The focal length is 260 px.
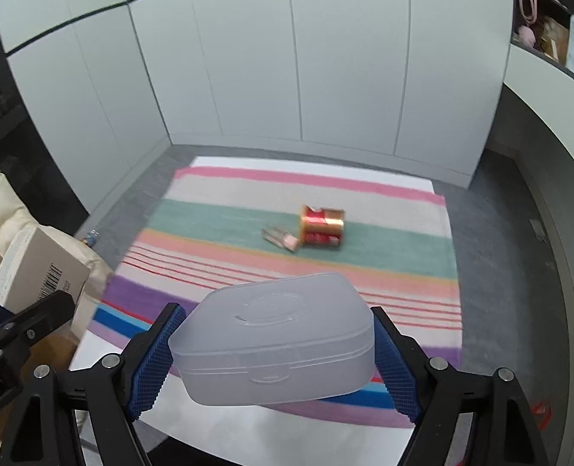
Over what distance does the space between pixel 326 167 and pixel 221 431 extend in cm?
50.3

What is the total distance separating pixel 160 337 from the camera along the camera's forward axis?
0.084m

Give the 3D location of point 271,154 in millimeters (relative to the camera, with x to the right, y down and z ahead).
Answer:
(-79, -428, 1393)

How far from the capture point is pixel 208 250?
0.418 meters

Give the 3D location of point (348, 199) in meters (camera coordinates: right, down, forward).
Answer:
(0.114, -0.061, 0.475)

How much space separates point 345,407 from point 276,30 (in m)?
1.240

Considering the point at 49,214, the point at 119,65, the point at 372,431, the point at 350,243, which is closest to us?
the point at 372,431

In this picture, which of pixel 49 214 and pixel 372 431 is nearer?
pixel 372 431

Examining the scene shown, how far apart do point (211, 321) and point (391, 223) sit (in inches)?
15.55

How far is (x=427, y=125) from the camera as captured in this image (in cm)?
100.2

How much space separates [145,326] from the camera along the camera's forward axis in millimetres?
333

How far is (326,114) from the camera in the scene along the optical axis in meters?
1.150

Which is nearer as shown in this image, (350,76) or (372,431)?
(372,431)

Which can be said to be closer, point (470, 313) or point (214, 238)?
point (214, 238)

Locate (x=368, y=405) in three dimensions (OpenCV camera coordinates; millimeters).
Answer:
(99, 203, 254)

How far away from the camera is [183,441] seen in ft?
0.760

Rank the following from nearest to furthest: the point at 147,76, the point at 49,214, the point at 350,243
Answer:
the point at 350,243
the point at 49,214
the point at 147,76

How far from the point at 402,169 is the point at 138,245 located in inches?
48.14

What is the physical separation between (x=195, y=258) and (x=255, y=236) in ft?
0.347

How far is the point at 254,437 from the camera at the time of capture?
239mm

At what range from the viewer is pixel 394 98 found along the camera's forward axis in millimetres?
968

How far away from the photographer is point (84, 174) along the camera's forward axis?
1011mm

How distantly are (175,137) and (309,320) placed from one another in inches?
68.96
